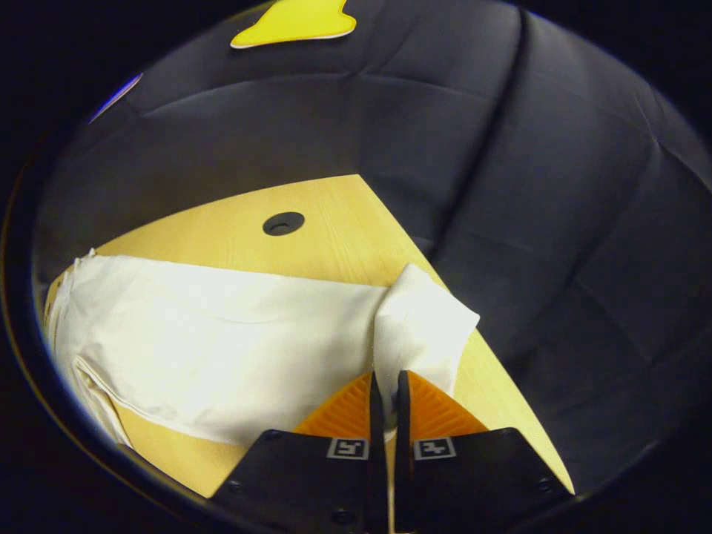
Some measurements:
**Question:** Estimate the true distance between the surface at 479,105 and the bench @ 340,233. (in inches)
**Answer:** 14.8 inches

